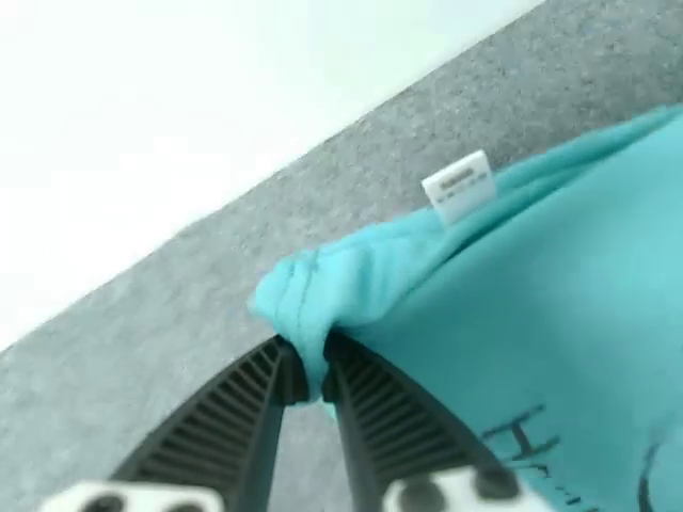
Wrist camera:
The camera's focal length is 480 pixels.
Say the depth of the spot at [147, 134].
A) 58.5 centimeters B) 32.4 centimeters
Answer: B) 32.4 centimeters
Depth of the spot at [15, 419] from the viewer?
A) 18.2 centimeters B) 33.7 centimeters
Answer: B) 33.7 centimeters
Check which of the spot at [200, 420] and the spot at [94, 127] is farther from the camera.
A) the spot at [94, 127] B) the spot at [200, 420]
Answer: A) the spot at [94, 127]
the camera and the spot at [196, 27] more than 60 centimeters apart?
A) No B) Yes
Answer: A) No
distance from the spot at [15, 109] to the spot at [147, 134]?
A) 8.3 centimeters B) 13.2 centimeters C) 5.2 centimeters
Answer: A) 8.3 centimeters
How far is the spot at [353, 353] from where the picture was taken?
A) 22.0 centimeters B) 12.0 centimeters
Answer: B) 12.0 centimeters
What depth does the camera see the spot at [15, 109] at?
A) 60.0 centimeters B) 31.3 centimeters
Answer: B) 31.3 centimeters
